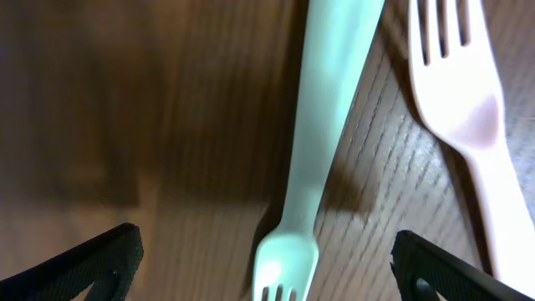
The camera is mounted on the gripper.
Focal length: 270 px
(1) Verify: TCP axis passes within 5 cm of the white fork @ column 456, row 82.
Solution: no
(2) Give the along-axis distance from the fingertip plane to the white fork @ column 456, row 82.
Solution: About 2.0 cm, forward only.
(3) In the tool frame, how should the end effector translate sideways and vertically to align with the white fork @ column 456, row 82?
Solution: It's 6.4 cm to the right and 5.4 cm up in the gripper's frame.
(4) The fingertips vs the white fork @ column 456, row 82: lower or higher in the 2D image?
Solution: The fingertips are lower in the 2D image.
